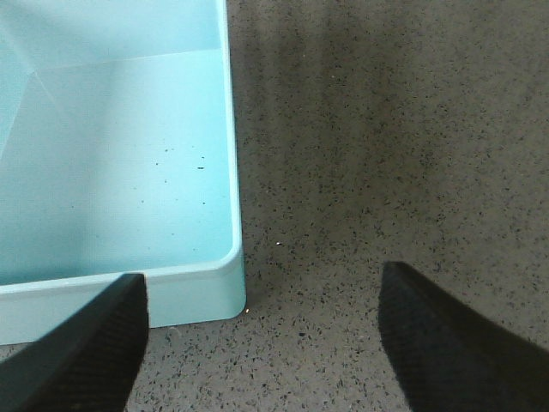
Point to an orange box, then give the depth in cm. orange box not found
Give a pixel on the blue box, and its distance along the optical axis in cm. (234, 172), 23.2 centimetres
